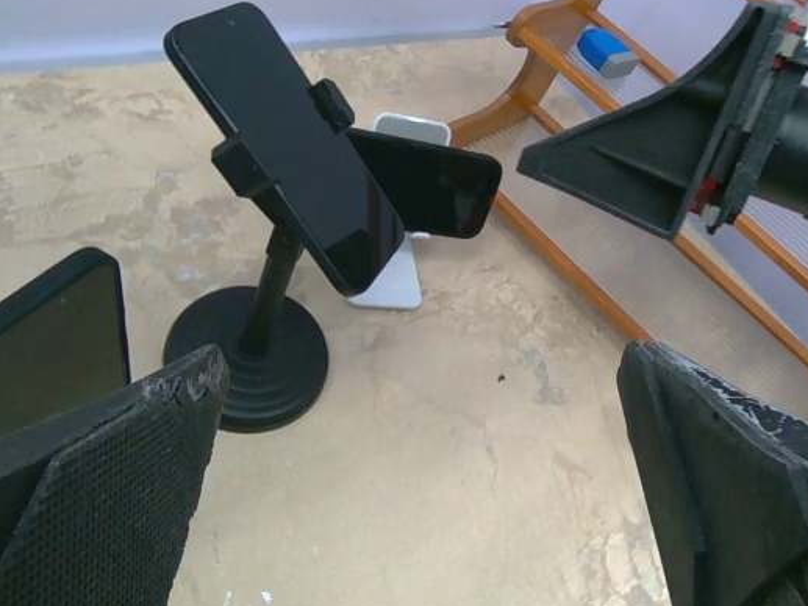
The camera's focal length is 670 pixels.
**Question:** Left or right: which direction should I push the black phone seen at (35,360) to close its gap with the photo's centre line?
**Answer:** Right

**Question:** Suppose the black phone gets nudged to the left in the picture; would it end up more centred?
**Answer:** No

